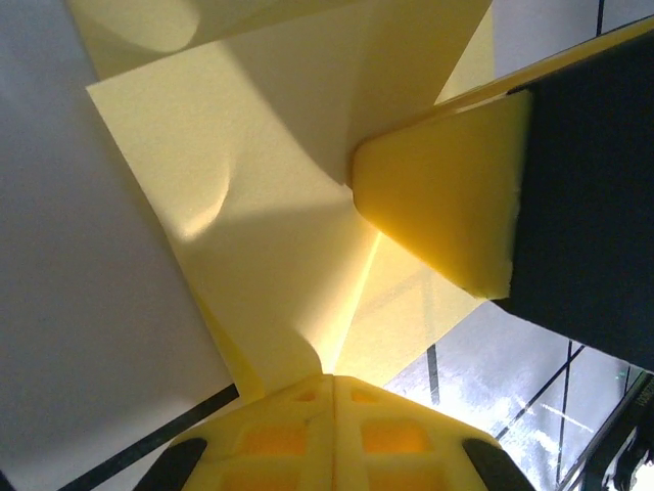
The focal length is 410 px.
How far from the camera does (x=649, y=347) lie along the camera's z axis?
0.060 meters

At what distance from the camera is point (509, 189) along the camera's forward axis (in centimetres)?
6.0

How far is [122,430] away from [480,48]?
122mm

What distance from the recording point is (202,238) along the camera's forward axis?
2.89 inches

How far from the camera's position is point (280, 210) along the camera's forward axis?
0.082 metres

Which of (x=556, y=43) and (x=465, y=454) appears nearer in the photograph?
(x=465, y=454)

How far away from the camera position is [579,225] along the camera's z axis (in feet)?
0.190

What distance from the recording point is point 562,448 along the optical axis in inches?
9.22

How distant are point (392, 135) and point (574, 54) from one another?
0.034 m

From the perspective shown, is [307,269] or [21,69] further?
[307,269]

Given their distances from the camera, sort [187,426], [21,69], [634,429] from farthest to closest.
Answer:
1. [634,429]
2. [187,426]
3. [21,69]

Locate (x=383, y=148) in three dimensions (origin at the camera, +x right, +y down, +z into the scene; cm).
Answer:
(1.1, -1.9, 7.9)

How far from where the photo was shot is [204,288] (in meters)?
0.076

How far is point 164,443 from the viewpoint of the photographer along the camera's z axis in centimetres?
7.9

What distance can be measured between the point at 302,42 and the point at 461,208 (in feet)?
0.141

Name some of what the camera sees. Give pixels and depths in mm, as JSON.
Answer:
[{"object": "paper", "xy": [255, 235], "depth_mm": 80}]

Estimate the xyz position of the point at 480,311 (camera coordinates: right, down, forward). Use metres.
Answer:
(0.054, 0.022, 0.140)
